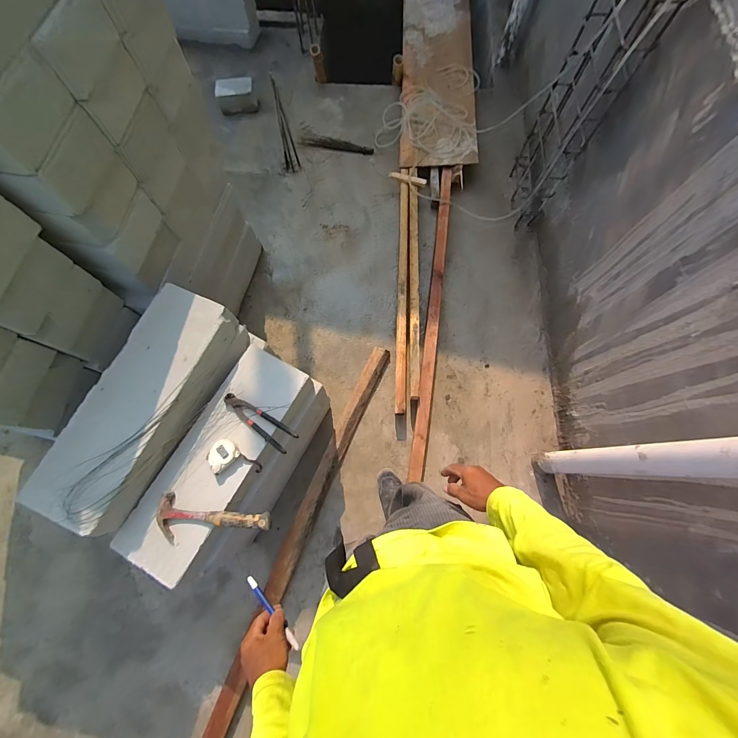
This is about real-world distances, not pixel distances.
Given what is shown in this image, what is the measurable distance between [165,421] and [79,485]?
0.733ft

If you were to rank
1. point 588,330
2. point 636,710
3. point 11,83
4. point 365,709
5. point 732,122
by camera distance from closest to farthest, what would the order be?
point 636,710 < point 365,709 < point 11,83 < point 732,122 < point 588,330

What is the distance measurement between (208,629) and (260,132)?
2.576 meters

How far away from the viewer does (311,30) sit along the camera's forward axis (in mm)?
2076

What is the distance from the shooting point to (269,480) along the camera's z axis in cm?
97.4

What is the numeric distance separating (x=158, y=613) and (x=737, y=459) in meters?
1.747

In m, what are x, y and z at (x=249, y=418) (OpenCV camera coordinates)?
(-0.322, 0.134, 0.891)

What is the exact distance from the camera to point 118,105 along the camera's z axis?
30.12 inches

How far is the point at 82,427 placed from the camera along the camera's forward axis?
2.590ft

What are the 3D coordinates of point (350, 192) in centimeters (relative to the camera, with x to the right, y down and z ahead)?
(-9.7, -93.8, 176.3)

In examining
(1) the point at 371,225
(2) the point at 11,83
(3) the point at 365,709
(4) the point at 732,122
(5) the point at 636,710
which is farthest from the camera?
(1) the point at 371,225

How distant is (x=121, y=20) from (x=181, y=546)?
1.221m

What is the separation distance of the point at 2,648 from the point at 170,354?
5.029 feet

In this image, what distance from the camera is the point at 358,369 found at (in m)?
1.488

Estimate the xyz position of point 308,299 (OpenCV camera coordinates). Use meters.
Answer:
(-0.290, -0.331, 1.581)

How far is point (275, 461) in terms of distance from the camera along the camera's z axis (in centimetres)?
95.7

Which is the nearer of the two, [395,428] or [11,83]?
[11,83]

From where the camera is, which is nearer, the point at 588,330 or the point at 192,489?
the point at 192,489

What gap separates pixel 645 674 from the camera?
17.7 centimetres

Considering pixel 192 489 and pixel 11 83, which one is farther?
pixel 192 489

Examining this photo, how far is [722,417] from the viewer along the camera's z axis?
0.713 meters

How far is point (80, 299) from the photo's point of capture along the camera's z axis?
85.1 centimetres

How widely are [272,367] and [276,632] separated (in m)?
0.605
